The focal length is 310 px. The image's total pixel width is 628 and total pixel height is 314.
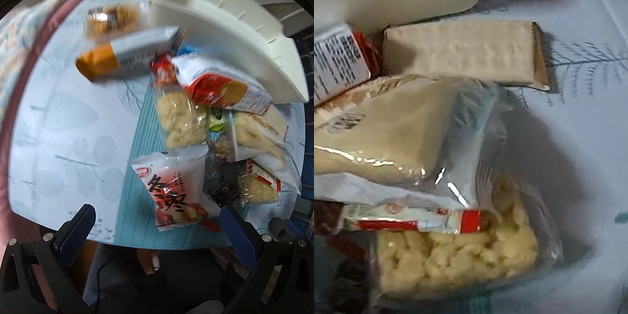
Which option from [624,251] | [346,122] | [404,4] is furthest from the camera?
[404,4]

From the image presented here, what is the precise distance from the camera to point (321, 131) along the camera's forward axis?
13.9 centimetres

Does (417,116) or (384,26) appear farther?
(384,26)

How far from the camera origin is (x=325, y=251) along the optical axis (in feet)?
0.63

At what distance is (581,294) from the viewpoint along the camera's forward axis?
17.5cm

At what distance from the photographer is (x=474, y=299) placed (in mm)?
179

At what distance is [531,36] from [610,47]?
0.227 feet

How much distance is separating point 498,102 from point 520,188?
2.15 inches

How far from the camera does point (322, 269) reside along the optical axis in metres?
0.19

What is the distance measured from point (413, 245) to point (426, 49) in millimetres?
142

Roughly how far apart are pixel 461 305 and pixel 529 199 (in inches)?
3.13

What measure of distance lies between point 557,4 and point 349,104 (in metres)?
0.19

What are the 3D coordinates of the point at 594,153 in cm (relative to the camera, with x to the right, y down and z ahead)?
(8.5, -0.6, 20.1)

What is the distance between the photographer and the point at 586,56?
0.22 meters

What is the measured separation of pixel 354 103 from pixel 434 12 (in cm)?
11.6

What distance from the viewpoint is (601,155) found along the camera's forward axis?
200 millimetres

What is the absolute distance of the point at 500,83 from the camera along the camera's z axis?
21.5 cm

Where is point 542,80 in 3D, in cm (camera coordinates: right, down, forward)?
(5.2, -5.6, 21.4)

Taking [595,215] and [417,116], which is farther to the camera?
[595,215]

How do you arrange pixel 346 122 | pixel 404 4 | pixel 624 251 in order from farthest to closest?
pixel 404 4 > pixel 624 251 > pixel 346 122

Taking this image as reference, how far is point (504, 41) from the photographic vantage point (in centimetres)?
21.4

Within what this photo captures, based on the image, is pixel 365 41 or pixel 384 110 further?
pixel 365 41

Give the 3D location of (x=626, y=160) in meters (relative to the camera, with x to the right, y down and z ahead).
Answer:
(0.109, -0.003, 0.198)
